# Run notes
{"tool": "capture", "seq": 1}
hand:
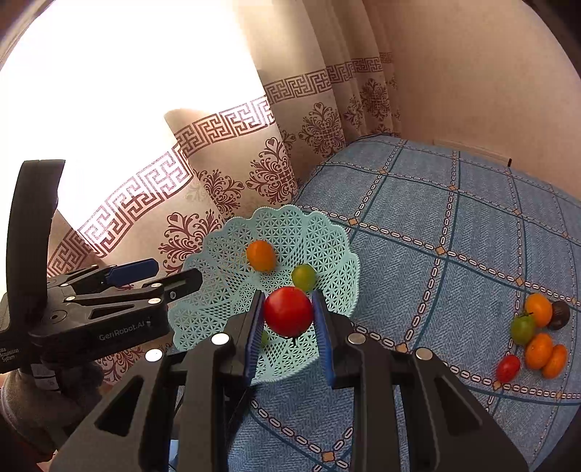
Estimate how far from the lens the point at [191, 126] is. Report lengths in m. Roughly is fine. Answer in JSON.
{"answer_m": 0.31}
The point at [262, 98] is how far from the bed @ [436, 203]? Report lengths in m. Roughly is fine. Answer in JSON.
{"answer_m": 0.30}
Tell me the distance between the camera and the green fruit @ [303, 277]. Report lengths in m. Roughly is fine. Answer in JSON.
{"answer_m": 0.24}
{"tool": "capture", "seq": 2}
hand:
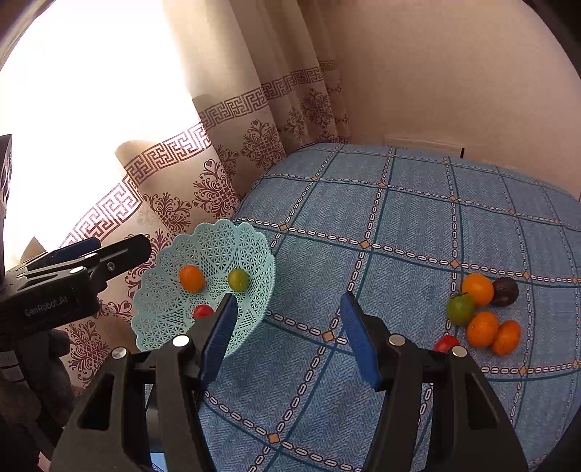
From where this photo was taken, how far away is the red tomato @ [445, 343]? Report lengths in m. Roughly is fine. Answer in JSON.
{"answer_m": 0.16}
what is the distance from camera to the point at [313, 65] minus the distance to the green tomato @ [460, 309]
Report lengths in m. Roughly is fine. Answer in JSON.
{"answer_m": 0.36}
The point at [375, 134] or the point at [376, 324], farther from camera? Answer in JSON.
{"answer": "point at [375, 134]"}
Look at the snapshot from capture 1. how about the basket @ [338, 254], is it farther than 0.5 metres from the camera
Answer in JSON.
{"answer": false}
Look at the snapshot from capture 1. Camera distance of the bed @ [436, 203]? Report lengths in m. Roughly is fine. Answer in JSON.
{"answer_m": 0.27}
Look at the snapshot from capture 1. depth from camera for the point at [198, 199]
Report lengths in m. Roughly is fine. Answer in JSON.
{"answer_m": 0.26}
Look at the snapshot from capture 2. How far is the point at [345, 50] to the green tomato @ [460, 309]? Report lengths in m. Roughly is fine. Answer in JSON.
{"answer_m": 1.03}
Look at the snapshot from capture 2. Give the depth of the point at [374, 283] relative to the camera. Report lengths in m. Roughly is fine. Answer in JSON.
{"answer_m": 0.25}
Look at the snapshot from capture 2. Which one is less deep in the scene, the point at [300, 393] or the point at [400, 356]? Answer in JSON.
{"answer": "point at [400, 356]"}
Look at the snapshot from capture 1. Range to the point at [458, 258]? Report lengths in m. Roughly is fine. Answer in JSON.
{"answer_m": 0.21}
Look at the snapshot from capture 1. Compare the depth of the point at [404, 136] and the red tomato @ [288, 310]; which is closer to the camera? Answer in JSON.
{"answer": "red tomato @ [288, 310]"}
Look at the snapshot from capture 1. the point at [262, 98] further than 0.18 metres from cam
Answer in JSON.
{"answer": true}
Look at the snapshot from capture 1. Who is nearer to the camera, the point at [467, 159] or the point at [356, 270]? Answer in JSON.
{"answer": "point at [356, 270]"}
